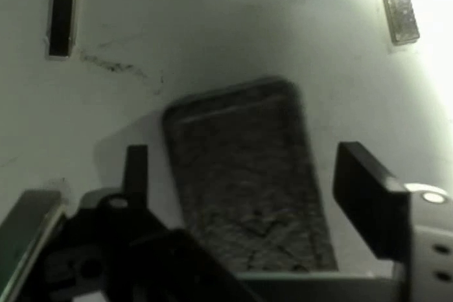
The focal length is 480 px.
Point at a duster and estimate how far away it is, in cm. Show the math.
Pixel: (238, 127)
Edge pixels: (178, 200), (314, 170)
Span in the image = √((314 - 178)² + (200 - 170)²) = 139 px
True span ≈ 6.0 cm
Distance from the camera = focal length · true span / span in the image = 480 · 6.0 / 139 = 20.7 cm
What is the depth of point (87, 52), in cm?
22.3
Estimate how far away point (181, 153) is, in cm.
21.2
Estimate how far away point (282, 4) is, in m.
0.209
